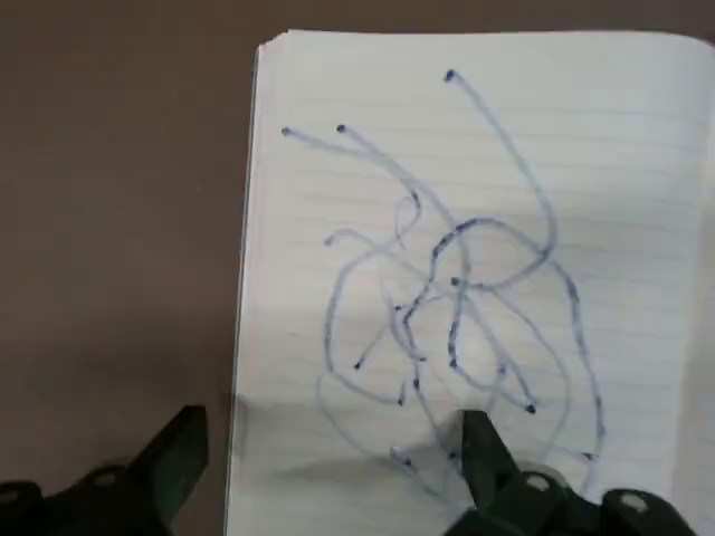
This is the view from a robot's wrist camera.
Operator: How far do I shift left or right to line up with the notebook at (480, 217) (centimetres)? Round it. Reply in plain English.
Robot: The lateral shift required before the jaws line up with the notebook at (480, 217) is 5 cm right.
